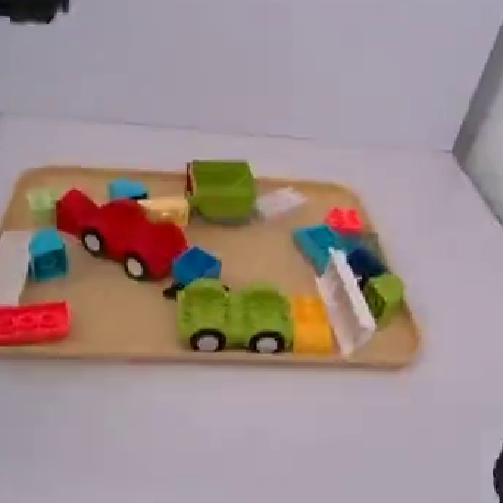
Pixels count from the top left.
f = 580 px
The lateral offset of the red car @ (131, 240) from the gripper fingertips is nine centimetres to the left.
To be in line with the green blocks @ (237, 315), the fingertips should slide one centimetre to the right.
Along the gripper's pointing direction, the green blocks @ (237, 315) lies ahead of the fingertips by thirty-three centimetres.
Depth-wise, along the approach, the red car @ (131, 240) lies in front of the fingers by forty centimetres.
